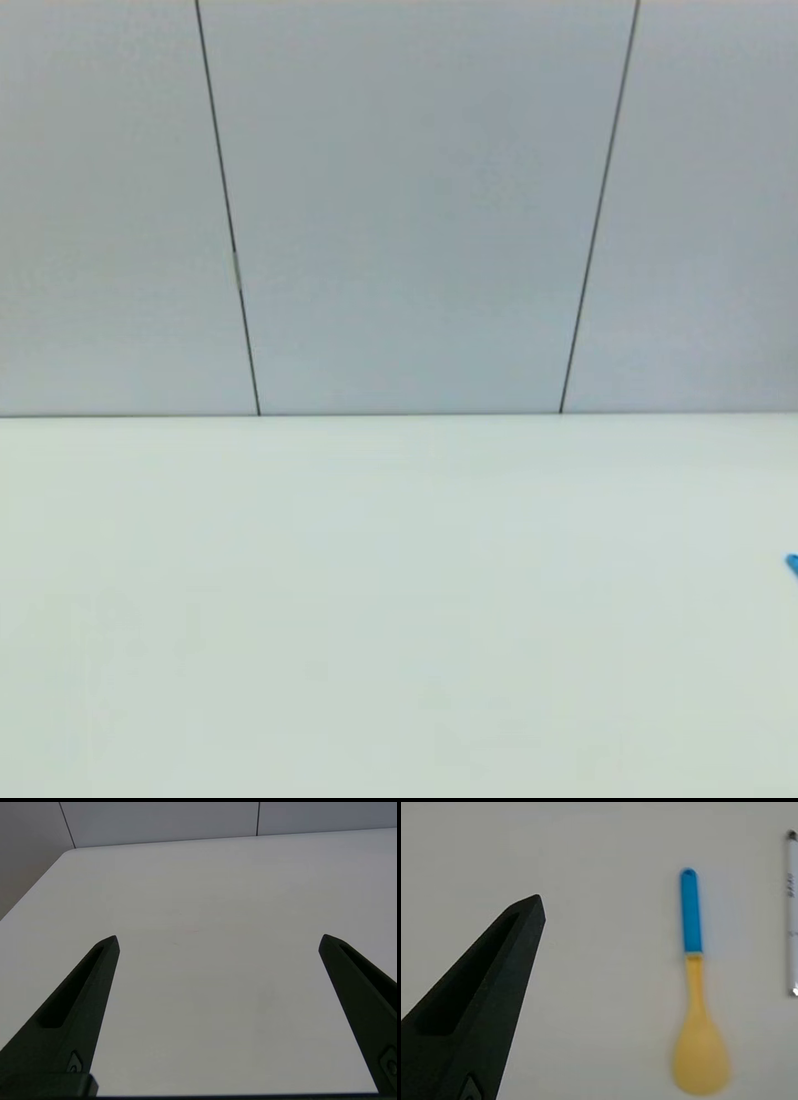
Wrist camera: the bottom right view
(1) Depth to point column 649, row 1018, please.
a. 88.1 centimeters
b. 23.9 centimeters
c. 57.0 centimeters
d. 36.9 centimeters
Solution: d. 36.9 centimeters
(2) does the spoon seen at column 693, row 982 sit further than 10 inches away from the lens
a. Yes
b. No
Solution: a. Yes
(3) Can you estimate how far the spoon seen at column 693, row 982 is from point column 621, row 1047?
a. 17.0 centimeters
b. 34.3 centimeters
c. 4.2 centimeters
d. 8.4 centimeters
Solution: d. 8.4 centimeters
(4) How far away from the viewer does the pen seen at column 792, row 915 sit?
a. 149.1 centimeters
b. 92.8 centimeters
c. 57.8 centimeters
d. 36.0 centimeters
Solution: d. 36.0 centimeters
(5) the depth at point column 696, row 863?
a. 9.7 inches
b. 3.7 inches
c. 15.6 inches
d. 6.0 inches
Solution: c. 15.6 inches
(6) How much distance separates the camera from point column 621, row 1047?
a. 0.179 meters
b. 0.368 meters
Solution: b. 0.368 meters
